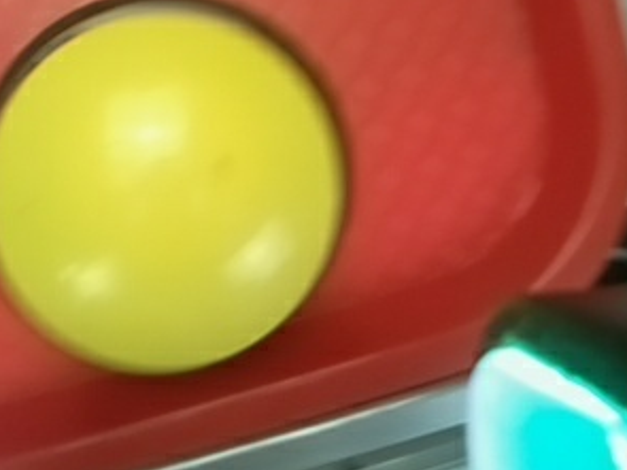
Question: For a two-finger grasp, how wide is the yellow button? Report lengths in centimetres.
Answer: 7.2

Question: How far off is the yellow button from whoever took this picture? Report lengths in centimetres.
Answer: 13.6

